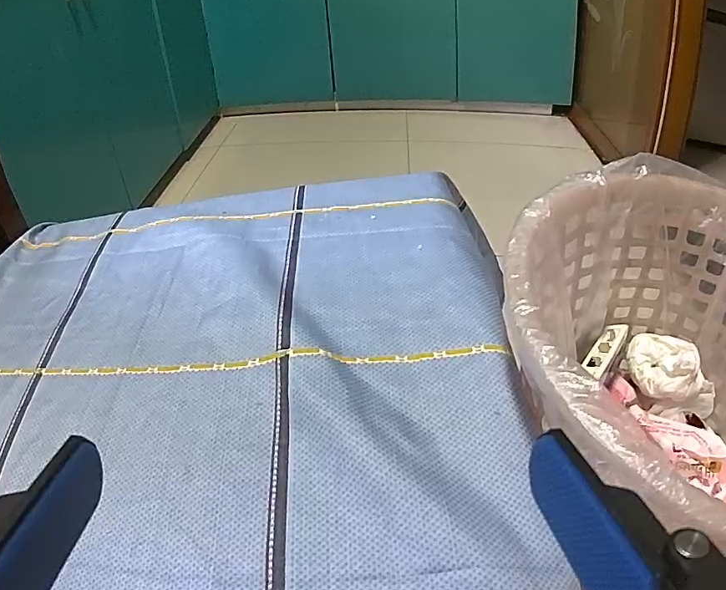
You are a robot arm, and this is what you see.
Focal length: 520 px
Q1. How much distance lies between pixel x=269, y=155 and the blue cloth near x=243, y=419, point to point?
[A] 80.4 inches [B] 53.3 inches
A1. [B] 53.3 inches

Q2. please estimate depth for the blue cloth near x=243, y=419
[A] 35.3 inches [B] 9.7 inches [C] 18.5 inches [D] 67.3 inches
A2. [B] 9.7 inches

Q3. Quick one: depth of pixel x=102, y=145?
[A] 85.9 inches [B] 40.1 inches [C] 184.0 inches [D] 394.0 inches
A3. [B] 40.1 inches

Q4. Roughly how much farther back than pixel x=611, y=342 is pixel x=402, y=136?
[A] 204.1 inches [B] 98.3 inches [C] 47.3 inches
A4. [C] 47.3 inches

Q5. depth from camera for pixel x=101, y=302
[A] 7.6 inches [B] 12.6 inches
A5. [B] 12.6 inches

Q6. What depth does the camera see pixel x=269, y=155 at?
[A] 220.5 inches [B] 427.2 inches [C] 113.8 inches [D] 58.7 inches
A6. [D] 58.7 inches

Q7. Estimate the camera's range to pixel x=206, y=330.
[A] 5.9 inches [B] 11.6 inches
A7. [B] 11.6 inches

Q8. How much distance separates the camera from pixel x=623, y=277?
[A] 20.8 inches [B] 9.9 inches [C] 14.3 inches
A8. [C] 14.3 inches

